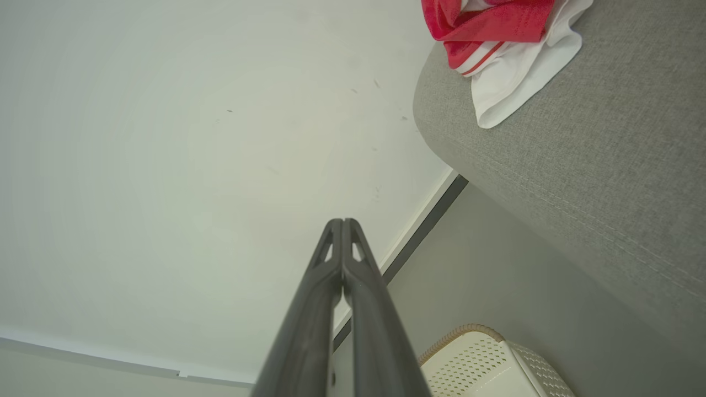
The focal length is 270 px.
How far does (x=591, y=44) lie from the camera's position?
0.553 feet

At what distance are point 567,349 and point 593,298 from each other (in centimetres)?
8.9

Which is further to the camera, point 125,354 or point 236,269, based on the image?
point 125,354

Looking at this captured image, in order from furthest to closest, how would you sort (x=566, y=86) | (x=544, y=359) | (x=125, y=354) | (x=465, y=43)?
(x=125, y=354) > (x=544, y=359) > (x=465, y=43) > (x=566, y=86)

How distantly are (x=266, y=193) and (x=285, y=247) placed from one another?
0.168 metres

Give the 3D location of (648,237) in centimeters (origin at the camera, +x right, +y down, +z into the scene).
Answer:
(15.9, 1.0, 13.8)

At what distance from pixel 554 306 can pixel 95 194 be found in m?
0.952

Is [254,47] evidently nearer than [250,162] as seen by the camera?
Yes

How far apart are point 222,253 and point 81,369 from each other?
25.29 inches

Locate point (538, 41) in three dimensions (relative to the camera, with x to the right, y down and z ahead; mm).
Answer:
(133, -128, 188)

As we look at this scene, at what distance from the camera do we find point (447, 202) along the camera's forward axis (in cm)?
71.1

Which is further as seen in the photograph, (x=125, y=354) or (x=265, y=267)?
(x=125, y=354)

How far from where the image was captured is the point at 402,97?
0.564 metres

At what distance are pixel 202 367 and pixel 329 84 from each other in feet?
3.428

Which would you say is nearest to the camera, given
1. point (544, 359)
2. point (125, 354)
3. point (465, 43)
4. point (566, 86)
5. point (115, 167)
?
point (566, 86)

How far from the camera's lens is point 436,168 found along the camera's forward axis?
0.665 m

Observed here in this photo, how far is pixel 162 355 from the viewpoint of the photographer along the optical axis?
0.912m

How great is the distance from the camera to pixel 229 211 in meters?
0.654

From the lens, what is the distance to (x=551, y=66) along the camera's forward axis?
19.1cm

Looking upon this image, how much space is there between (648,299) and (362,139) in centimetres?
52.8

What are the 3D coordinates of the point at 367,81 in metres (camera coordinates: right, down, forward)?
(0.026, -0.276, 0.539)

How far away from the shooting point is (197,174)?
595 millimetres

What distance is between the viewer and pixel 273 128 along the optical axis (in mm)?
564
